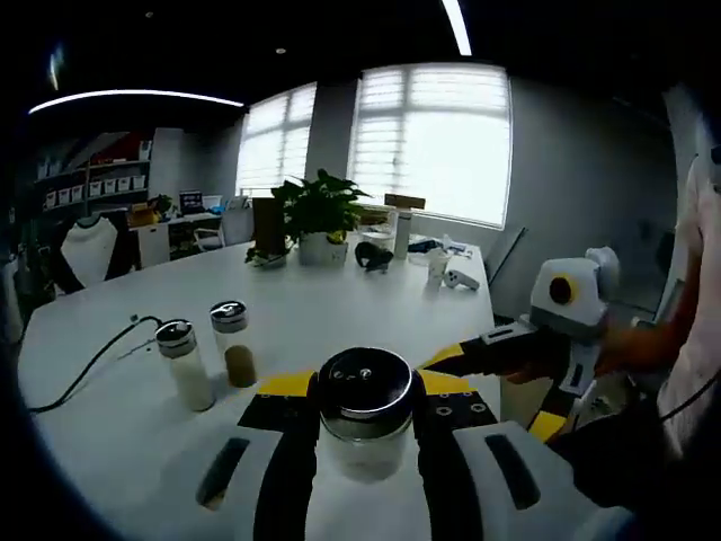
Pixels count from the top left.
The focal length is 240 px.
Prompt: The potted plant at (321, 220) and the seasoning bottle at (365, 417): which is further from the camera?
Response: the potted plant

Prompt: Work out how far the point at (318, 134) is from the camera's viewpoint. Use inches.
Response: ~101.7 inches

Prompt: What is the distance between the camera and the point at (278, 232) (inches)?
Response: ~38.0 inches

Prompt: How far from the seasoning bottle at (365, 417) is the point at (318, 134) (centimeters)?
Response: ~309.8 centimeters

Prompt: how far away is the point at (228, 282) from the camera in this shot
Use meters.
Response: ~0.655 meters

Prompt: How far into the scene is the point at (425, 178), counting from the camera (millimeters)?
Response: ~2216 millimeters

